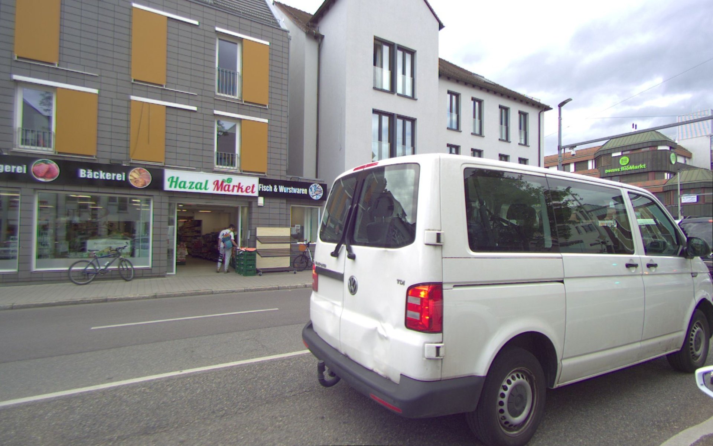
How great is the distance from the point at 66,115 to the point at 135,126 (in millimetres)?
1689

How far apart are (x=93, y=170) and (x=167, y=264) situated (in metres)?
3.52

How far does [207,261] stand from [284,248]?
3818 millimetres

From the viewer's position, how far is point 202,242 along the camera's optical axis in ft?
65.3

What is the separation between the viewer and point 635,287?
324cm

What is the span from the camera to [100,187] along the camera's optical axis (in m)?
10.9

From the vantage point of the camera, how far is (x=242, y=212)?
13737mm

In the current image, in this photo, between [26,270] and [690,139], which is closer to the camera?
[26,270]

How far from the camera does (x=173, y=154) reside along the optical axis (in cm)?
1194

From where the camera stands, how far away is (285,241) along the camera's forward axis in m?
13.8

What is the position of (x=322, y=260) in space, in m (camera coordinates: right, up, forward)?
(-0.30, -0.28, 3.04)

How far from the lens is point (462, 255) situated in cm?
226

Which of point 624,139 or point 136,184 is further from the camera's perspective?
point 624,139

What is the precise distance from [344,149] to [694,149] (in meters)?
70.2

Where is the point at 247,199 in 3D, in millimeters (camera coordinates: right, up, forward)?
(-4156, 926, 13602)

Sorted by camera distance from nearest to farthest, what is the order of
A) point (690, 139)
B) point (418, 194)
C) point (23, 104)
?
point (418, 194) → point (23, 104) → point (690, 139)

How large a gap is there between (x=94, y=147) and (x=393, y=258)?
39.6 ft

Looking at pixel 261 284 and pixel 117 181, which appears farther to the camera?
pixel 117 181

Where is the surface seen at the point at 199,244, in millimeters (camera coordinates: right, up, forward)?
(-9060, -1049, 20804)

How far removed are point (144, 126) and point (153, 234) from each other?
3.28m

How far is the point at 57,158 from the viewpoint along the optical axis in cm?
1042

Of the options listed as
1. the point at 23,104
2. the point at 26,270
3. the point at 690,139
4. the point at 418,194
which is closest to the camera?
the point at 418,194

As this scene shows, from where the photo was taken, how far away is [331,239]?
2.91m
